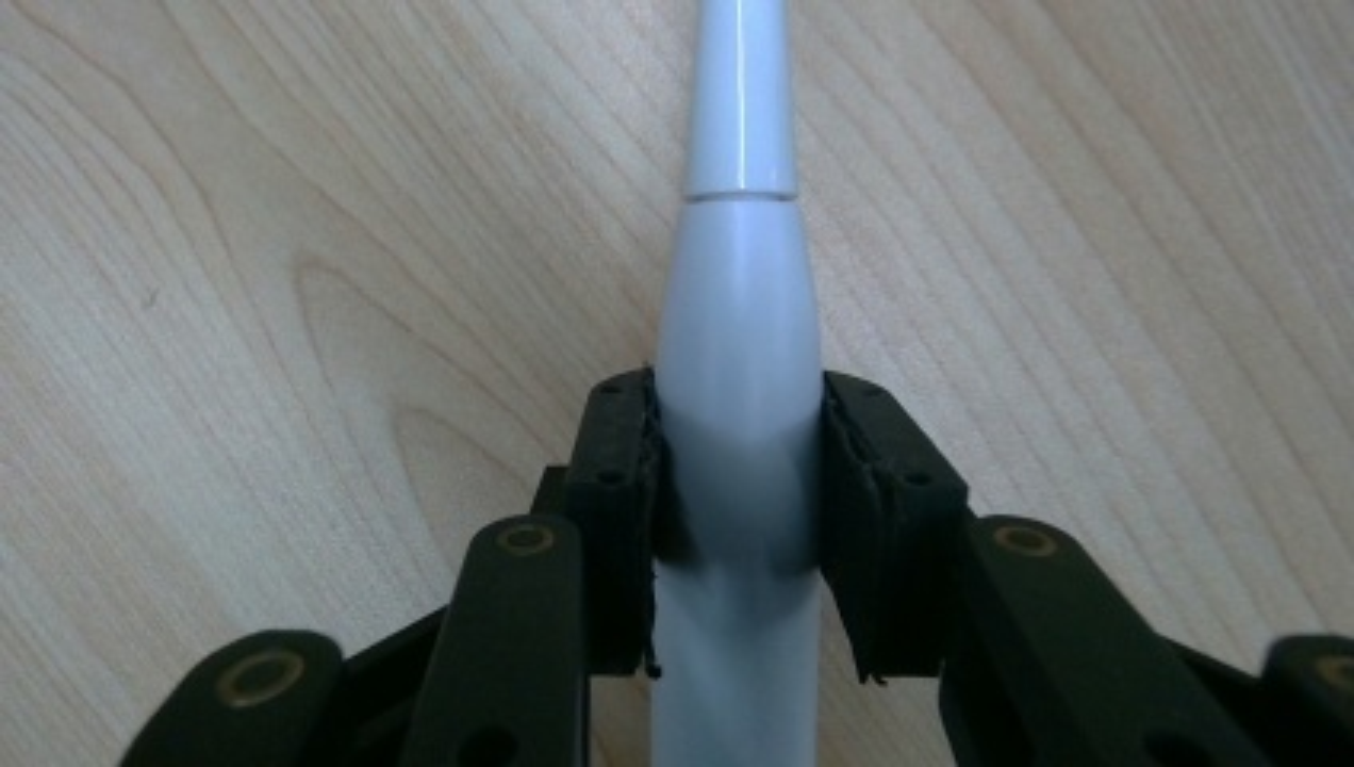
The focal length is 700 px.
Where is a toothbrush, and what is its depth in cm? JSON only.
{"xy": [739, 362], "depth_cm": 8.2}
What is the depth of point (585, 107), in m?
0.11
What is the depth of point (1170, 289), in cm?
11.2
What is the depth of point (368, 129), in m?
0.11
